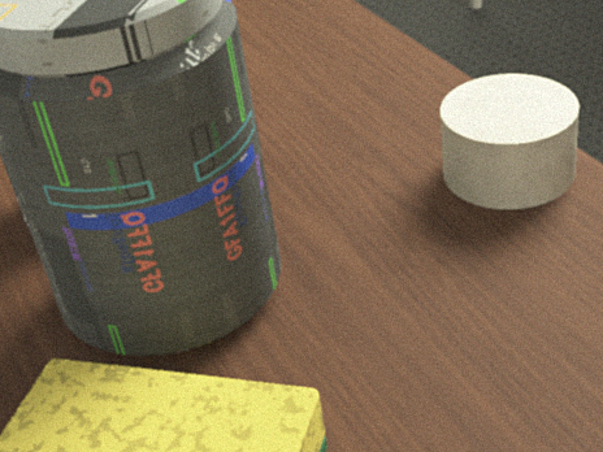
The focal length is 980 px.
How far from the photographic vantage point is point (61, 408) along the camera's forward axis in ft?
0.981

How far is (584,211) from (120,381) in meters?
0.195

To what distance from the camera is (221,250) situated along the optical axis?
1.079ft

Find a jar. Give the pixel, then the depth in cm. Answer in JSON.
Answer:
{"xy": [129, 137], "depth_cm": 29.2}

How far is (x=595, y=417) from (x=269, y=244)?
0.417 ft

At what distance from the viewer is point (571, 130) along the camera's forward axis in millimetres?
384

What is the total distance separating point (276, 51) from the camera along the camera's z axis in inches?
21.01

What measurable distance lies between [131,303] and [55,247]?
0.031 meters

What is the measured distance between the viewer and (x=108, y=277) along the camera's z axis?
324 millimetres

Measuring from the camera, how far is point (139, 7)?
0.281 metres

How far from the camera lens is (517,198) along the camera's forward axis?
1.282 ft

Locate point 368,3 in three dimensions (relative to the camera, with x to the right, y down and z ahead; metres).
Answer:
(0.161, -0.536, 2.360)

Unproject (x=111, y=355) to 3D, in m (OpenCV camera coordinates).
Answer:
(-0.069, 0.047, 0.355)

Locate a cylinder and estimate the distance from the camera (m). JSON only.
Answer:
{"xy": [510, 140], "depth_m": 0.377}

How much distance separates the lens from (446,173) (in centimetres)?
41.0
